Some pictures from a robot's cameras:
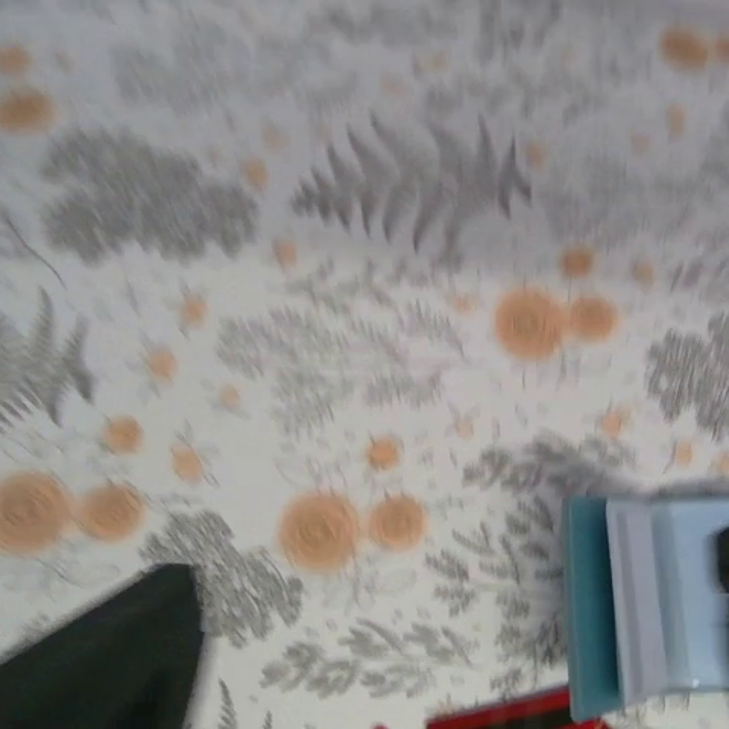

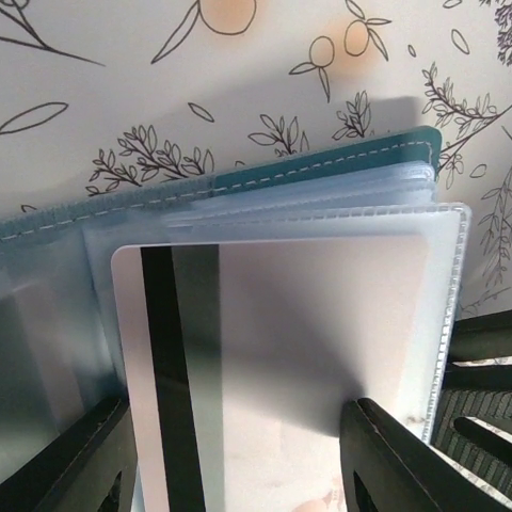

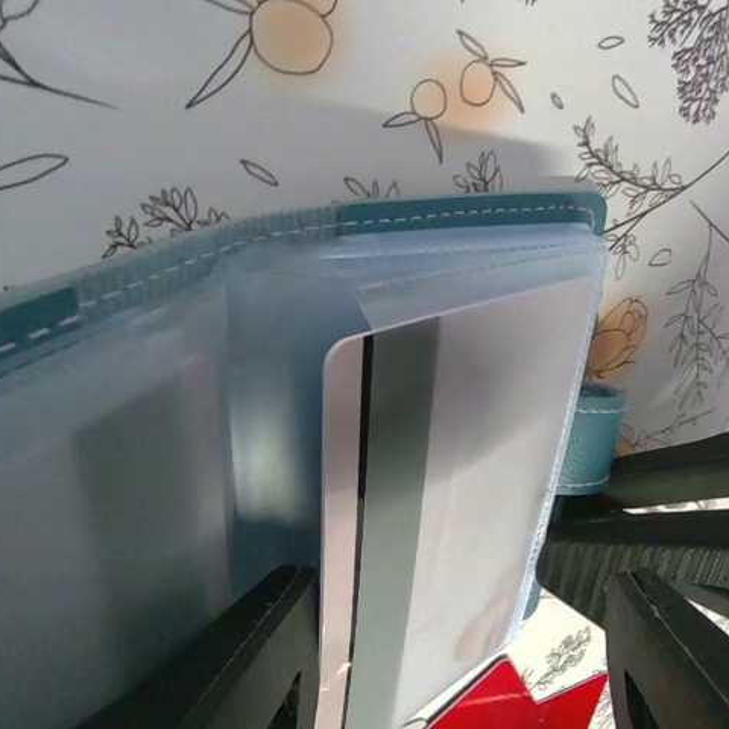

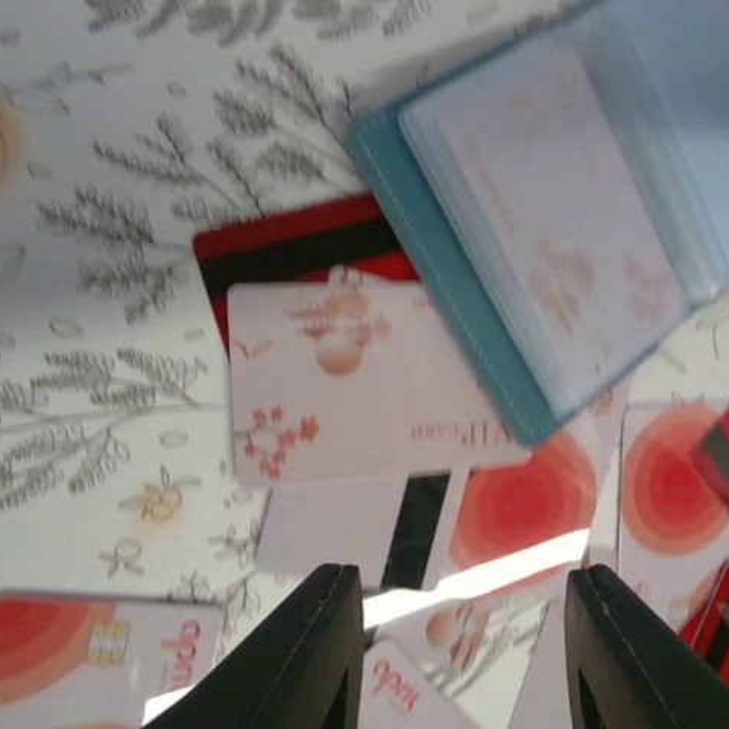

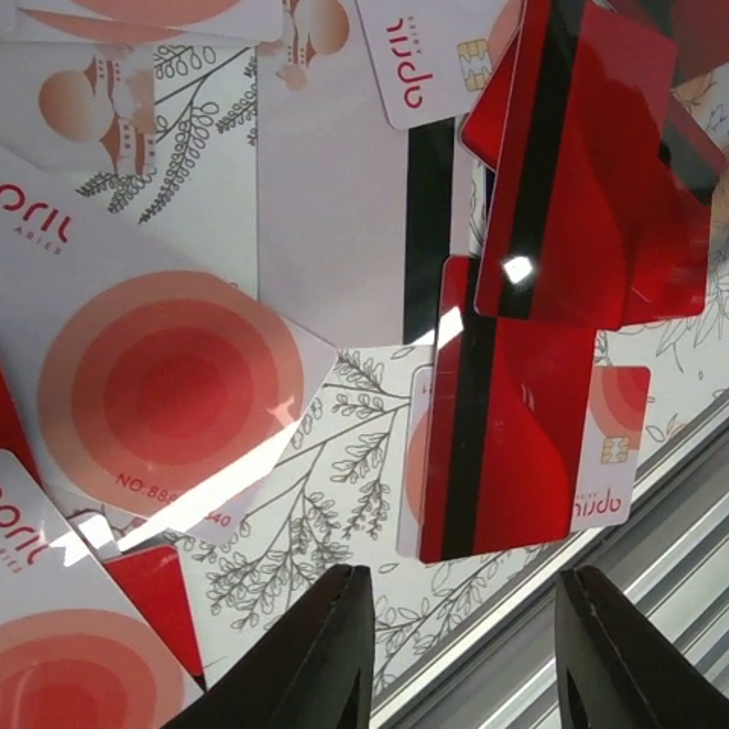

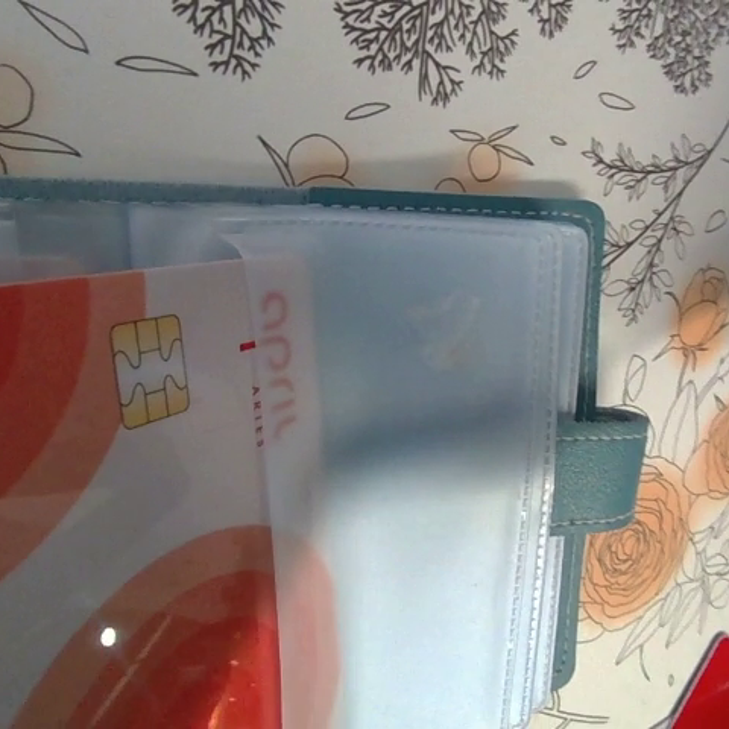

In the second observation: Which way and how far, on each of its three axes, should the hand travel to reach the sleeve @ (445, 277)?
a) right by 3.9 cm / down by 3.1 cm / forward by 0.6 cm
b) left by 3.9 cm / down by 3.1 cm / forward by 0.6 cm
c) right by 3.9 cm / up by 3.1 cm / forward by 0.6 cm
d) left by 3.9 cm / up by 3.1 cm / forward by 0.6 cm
c
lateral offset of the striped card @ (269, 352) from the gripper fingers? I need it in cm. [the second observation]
right by 0.5 cm
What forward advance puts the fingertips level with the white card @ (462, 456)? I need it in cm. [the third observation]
1.6 cm
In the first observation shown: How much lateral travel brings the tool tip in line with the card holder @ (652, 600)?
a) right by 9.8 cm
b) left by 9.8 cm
a
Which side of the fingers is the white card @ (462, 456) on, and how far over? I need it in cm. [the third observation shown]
left by 0.1 cm
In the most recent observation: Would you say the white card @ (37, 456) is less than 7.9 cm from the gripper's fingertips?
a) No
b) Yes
b
